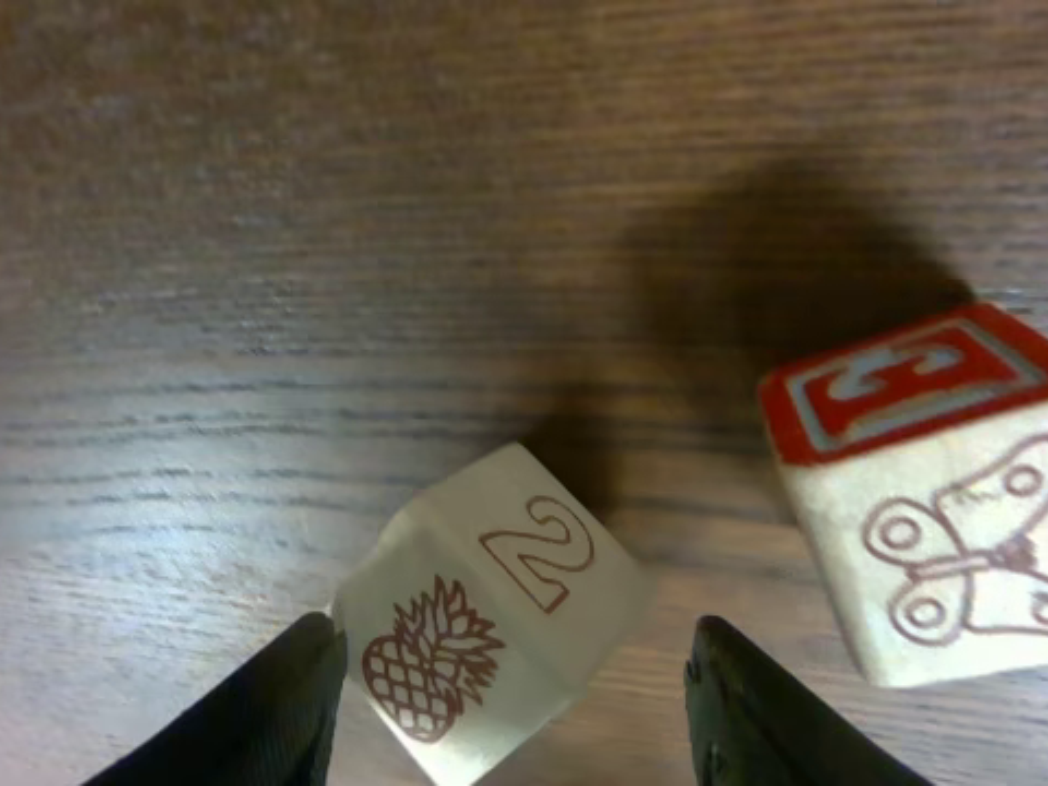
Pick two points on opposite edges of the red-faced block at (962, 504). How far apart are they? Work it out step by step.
Real span ≈ 4.1 cm
Endpoints: (917, 323), (1003, 668)
Span in the image = √((1003 − 917)² + (668 − 323)²) = 356 px
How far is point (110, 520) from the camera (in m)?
0.138
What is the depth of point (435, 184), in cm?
10.1
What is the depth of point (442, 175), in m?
0.100
